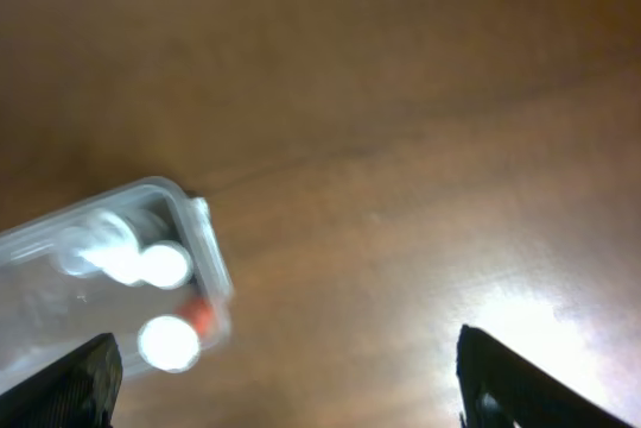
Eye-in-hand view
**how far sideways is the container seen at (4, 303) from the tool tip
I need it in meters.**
0.282 meters to the left

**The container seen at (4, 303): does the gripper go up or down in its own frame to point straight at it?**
down

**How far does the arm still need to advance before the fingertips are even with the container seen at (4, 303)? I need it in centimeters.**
24.9 centimeters

